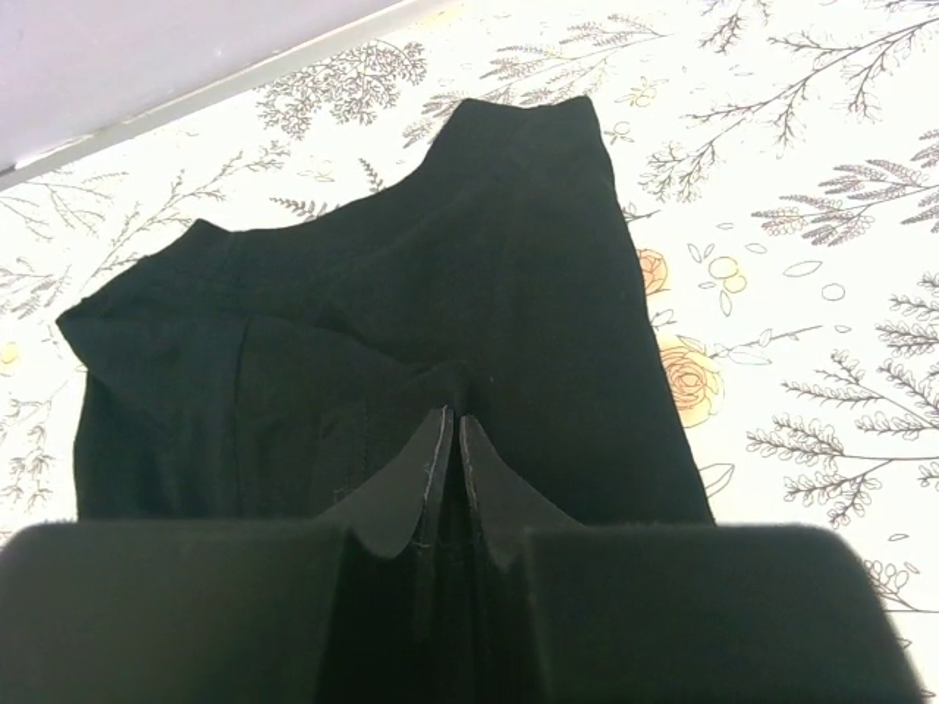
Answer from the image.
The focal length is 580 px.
(1) Pulling the black cloth near (266, 365) toward the side edge of the photo it's closest to: right or left?
Solution: Left
(2) When the black cloth near (266, 365) is dragged toward the photo's centre, which side of it trails, right or left?
Solution: Left
